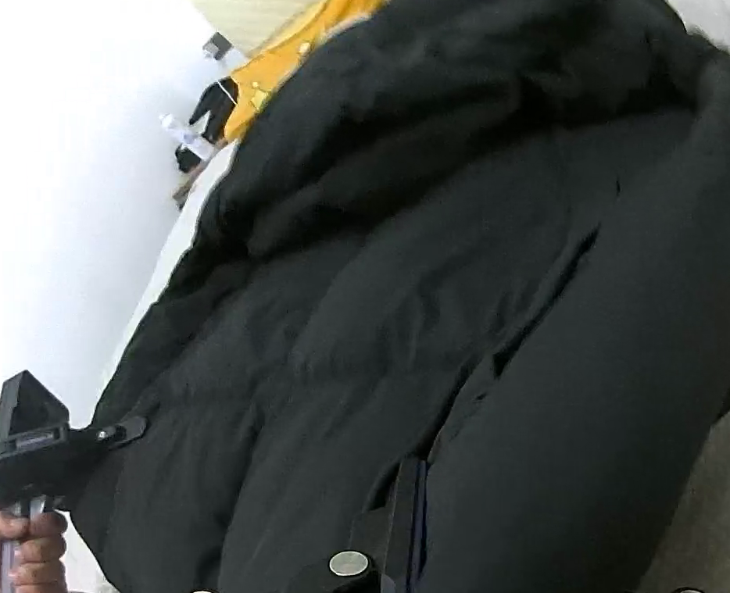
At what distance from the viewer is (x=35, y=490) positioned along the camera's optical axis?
0.316 m

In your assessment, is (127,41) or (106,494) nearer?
(106,494)

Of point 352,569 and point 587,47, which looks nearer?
point 352,569

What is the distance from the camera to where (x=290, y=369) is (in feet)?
0.911

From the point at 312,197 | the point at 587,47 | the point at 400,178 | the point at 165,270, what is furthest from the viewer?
the point at 165,270

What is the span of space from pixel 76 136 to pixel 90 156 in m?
0.100

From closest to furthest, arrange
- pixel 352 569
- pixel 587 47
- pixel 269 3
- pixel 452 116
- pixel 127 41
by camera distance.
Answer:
pixel 352 569, pixel 587 47, pixel 452 116, pixel 269 3, pixel 127 41

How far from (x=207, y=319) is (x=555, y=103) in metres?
0.342

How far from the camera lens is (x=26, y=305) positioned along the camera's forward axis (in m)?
1.257

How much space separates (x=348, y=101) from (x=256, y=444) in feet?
0.726

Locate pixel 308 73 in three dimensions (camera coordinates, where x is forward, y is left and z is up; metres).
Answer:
(0.343, 0.048, 0.172)

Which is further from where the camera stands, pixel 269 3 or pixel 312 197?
pixel 269 3

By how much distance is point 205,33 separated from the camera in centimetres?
151.6

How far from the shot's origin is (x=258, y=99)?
1.216 m

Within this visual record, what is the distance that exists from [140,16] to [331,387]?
1897mm

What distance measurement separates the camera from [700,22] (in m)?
0.290

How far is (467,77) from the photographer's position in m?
0.274

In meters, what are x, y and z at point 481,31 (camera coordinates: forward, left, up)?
(0.272, -0.068, 0.174)

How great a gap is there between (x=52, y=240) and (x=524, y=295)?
1619 mm

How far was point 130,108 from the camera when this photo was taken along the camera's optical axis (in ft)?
5.318

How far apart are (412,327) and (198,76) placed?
187.0 centimetres

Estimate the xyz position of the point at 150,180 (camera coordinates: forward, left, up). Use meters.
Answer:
(1.654, 0.813, 0.447)

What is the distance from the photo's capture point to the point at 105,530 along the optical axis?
312mm
